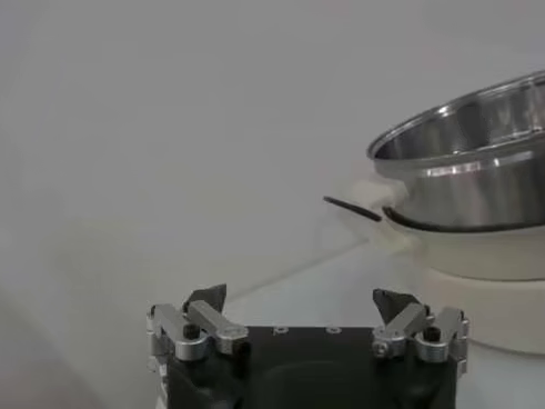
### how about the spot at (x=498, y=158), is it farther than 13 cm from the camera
yes

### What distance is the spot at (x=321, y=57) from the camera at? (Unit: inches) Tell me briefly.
Measured from the camera, the spot at (x=321, y=57) is 24.8 in away.

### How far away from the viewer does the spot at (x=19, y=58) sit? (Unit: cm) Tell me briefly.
The spot at (x=19, y=58) has a depth from the camera of 59.1 cm.

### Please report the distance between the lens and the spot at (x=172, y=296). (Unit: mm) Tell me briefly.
The estimated depth of the spot at (x=172, y=296) from the camera is 706 mm.

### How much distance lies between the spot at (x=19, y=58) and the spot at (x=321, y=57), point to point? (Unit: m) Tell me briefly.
From the spot at (x=19, y=58) to the spot at (x=321, y=57) it is 0.493 m.

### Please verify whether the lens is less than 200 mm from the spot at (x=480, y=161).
no

